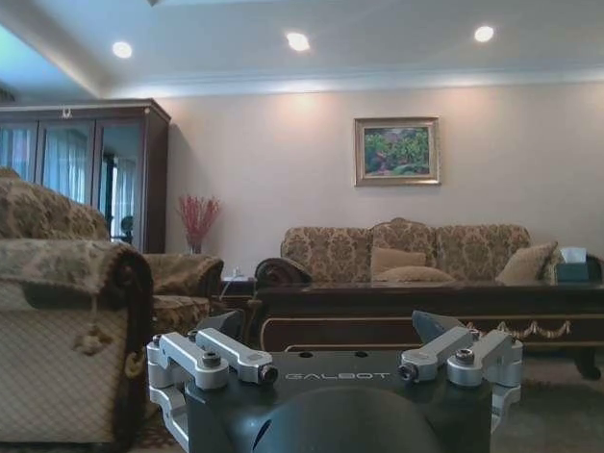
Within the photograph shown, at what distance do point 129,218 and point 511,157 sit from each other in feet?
11.549

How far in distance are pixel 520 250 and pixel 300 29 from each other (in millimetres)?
2480

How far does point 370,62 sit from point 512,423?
10.447 feet

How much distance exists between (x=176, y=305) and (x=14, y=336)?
52.9 centimetres

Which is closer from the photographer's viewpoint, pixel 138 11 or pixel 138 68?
pixel 138 11

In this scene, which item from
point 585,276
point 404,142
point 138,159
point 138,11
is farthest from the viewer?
point 404,142

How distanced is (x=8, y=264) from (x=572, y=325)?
5.951 feet

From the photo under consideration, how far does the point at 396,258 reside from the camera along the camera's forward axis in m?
3.073

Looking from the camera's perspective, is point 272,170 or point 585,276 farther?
point 272,170

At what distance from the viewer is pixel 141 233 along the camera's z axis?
3.226 m

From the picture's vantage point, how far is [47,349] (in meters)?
1.194

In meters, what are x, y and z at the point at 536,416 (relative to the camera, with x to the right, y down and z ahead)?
(0.920, 0.749, 1.452)

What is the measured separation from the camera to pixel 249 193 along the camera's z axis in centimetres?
363.2

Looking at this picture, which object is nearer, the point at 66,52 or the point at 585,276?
the point at 585,276

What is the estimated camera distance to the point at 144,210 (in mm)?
3249

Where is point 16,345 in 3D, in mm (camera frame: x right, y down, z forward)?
(-911, 381, 1200)

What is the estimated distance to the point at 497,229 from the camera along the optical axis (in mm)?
3151

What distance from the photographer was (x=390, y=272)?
2670mm

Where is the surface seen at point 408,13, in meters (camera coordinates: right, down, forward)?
(0.825, -1.650, 2.932)

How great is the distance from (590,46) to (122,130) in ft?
13.960

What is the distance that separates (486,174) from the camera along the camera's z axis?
3.511m

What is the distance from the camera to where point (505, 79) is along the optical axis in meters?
3.627

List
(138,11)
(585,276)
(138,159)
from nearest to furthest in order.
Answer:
(585,276) → (138,11) → (138,159)
